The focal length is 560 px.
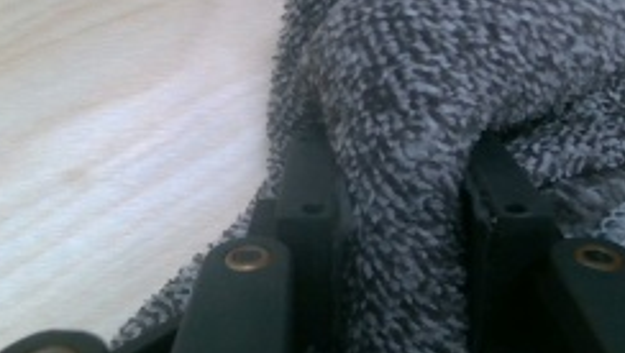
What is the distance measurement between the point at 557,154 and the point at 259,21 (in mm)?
74

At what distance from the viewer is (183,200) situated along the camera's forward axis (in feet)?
0.393

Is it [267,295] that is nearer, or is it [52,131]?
[267,295]

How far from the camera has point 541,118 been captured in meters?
0.086

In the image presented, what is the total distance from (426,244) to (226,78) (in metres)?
0.069

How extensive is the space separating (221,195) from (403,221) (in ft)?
0.187

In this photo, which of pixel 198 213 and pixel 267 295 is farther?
pixel 198 213

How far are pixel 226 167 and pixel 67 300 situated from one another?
4.1cm

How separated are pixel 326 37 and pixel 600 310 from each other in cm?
4.9

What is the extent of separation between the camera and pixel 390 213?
0.074 m

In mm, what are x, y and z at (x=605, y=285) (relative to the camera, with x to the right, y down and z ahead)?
(32, 12, 60)

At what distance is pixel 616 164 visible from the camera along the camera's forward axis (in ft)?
0.284

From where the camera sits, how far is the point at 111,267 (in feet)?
0.381

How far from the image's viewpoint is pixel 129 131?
4.75 inches

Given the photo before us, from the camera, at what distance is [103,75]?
122 millimetres

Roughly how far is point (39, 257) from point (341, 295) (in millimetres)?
70

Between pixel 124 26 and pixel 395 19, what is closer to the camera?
pixel 395 19

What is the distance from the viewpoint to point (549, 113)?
8.5cm

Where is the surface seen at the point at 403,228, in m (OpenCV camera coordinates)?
(0.012, 0.007, 0.073)

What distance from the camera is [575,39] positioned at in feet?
0.251

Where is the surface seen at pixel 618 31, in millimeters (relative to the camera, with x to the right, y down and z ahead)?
(46, -21, 79)
